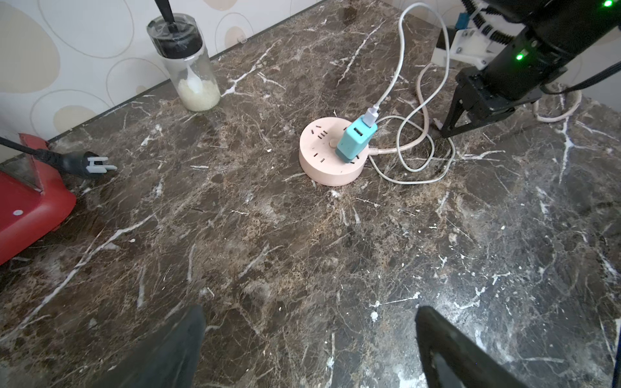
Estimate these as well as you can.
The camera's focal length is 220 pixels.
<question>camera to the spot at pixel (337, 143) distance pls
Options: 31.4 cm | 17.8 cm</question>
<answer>31.4 cm</answer>
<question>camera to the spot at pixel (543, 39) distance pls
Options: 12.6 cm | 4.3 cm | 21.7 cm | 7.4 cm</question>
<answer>21.7 cm</answer>
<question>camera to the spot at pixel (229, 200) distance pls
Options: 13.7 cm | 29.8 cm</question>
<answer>29.8 cm</answer>
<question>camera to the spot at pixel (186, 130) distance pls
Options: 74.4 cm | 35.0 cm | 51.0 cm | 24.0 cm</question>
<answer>35.0 cm</answer>
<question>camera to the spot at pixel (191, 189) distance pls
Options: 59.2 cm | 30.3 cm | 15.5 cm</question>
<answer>30.3 cm</answer>
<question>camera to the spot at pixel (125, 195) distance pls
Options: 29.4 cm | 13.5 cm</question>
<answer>29.4 cm</answer>
